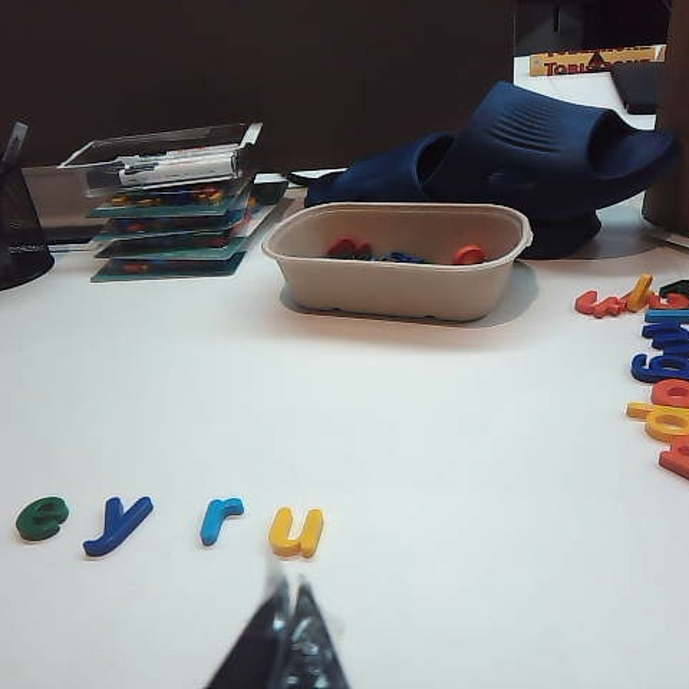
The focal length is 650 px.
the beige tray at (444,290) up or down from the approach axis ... down
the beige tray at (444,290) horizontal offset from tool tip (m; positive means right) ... 0.063
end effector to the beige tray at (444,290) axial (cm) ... 32.1
